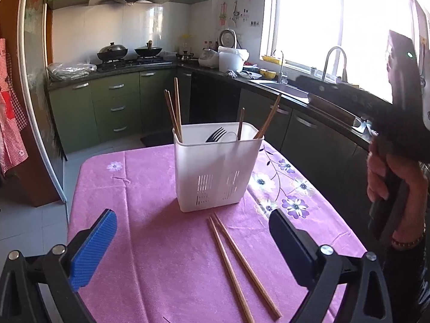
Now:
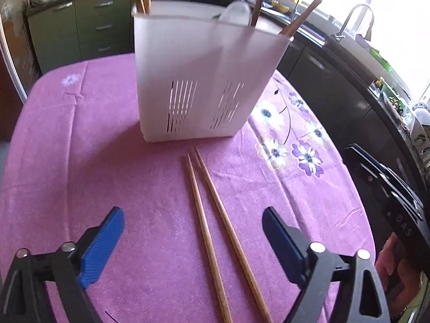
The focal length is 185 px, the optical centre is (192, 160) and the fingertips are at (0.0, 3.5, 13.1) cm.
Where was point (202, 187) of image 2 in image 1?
[222, 236]
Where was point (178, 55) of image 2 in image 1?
[202, 163]
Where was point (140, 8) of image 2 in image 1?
[178, 135]
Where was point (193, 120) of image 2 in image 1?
[212, 196]
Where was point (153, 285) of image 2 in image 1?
[196, 295]
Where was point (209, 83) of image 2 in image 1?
[219, 174]
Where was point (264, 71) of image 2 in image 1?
[249, 161]
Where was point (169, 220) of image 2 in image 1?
[203, 256]
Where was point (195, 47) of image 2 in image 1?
[210, 157]
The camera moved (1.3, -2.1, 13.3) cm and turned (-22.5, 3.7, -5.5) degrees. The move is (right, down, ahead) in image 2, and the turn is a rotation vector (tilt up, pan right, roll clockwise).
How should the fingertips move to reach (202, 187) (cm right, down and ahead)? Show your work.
In image 1: (222, 236)
Lens distortion: too large to triangulate
Estimated depth ≈ 21.1 cm
Right of the camera = (x - centre x) * depth / focal length = (202 - 192) * 21.1 / 185 = 1.1 cm
Down from the camera = (y - centre y) * depth / focal length = (187 - 160) * 21.1 / 185 = 3.1 cm
Offset = (right, down, depth) - fingertips = (1.1, 3.1, 21.1) - (0.0, 3.5, 13.1) = (1.1, -0.4, 8.0) cm
Between the fingers? no
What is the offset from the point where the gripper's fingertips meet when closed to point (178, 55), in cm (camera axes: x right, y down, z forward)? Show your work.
In image 1: (202, 163)
Lens distortion: too large to triangulate
Estimated depth ≈ 12.9 cm
Right of the camera ≈ -1.1 cm
Down from the camera ≈ -8.2 cm
Offset = (right, down, depth) - fingertips = (-1.1, -8.2, 12.9) - (0.0, 3.5, 13.1) = (-1.1, -11.7, -0.2) cm
Between the fingers? no
